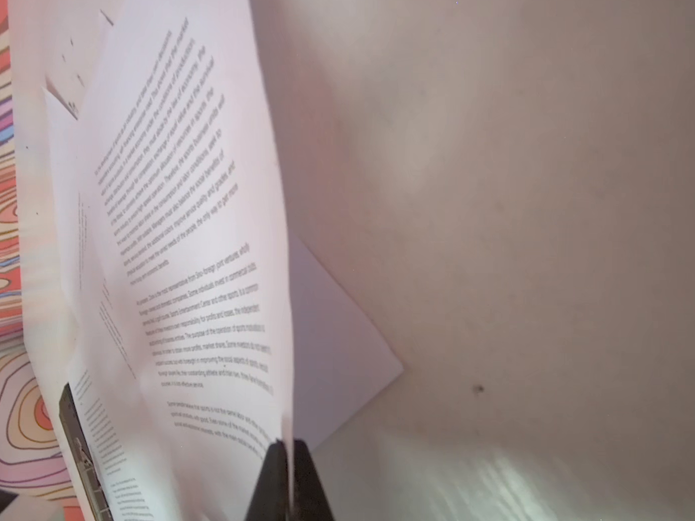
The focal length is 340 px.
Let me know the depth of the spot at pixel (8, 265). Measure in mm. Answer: About 522 mm.
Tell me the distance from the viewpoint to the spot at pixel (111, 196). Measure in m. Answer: About 0.182 m.
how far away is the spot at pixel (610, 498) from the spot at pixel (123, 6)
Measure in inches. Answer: About 8.5 in.
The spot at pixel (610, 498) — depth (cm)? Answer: About 7.5 cm.
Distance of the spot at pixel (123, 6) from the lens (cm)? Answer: About 13.4 cm.
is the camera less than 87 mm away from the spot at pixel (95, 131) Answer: No.
